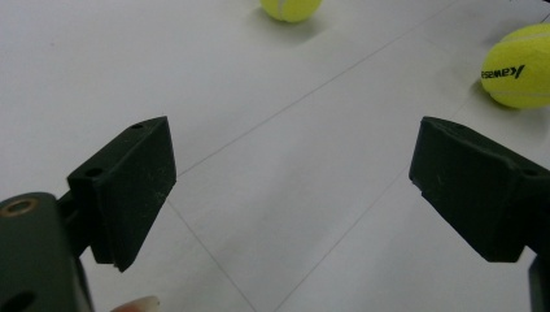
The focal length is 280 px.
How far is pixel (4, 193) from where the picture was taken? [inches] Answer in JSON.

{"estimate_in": 6.0}

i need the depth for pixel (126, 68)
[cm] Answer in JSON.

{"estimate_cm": 21.8}

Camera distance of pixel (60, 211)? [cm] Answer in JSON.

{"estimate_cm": 6.1}

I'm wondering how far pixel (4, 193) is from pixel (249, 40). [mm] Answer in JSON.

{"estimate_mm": 205}

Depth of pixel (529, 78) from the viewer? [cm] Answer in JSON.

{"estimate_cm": 21.3}

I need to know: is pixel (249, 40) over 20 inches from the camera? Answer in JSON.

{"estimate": false}

